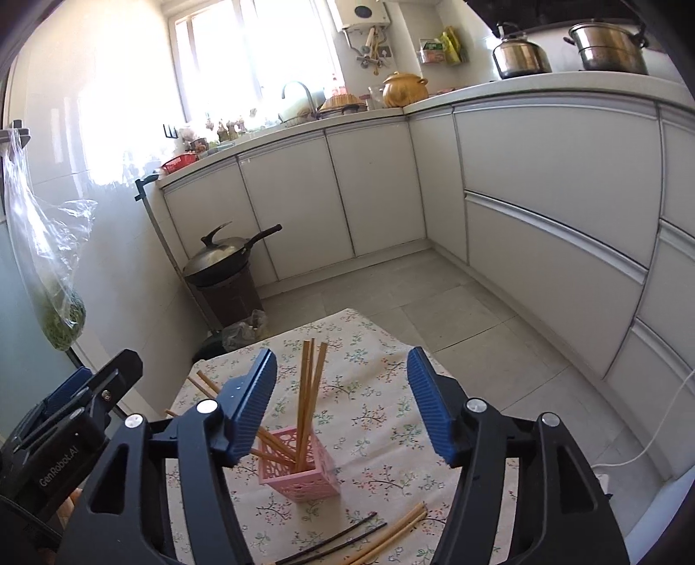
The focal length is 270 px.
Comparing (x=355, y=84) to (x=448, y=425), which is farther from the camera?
(x=355, y=84)

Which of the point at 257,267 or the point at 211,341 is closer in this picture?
the point at 211,341

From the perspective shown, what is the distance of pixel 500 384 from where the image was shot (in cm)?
63.6

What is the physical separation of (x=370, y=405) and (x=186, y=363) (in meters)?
0.826

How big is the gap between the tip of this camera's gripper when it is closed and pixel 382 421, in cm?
31.8

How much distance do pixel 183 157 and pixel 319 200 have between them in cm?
72.9

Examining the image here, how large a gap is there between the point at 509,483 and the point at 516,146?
0.756 m

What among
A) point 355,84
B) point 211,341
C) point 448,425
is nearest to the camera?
point 448,425

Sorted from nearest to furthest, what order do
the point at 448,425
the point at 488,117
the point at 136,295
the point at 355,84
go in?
1. the point at 448,425
2. the point at 488,117
3. the point at 136,295
4. the point at 355,84

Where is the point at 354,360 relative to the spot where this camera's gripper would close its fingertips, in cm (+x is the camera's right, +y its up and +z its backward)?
(2.0, -10.5, -37.7)

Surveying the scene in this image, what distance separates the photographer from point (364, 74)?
134.9cm

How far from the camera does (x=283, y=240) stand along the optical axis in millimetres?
1246

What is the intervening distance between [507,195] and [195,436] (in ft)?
2.866

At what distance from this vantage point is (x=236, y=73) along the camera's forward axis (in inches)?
49.78

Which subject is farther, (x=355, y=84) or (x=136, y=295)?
(x=355, y=84)

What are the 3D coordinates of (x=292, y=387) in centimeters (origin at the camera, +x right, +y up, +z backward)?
(-9.5, -19.1, -48.0)

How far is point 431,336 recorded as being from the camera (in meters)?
0.886

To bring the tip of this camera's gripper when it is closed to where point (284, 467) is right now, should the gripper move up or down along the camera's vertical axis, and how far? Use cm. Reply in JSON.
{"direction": "down", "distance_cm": 19.8}

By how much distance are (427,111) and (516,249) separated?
2.157 ft

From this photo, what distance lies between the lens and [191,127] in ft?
4.297

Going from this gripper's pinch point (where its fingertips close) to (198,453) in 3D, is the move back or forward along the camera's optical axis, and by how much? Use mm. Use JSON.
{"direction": "back", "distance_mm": 72}

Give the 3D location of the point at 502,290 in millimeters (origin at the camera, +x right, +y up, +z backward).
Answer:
(613, -12, -902)

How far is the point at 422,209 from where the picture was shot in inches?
51.52

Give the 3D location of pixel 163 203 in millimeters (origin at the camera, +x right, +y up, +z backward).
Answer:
(-840, 391, -1001)

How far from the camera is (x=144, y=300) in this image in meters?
0.745

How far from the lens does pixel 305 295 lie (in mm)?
1341

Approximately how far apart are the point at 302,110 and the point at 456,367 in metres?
1.491
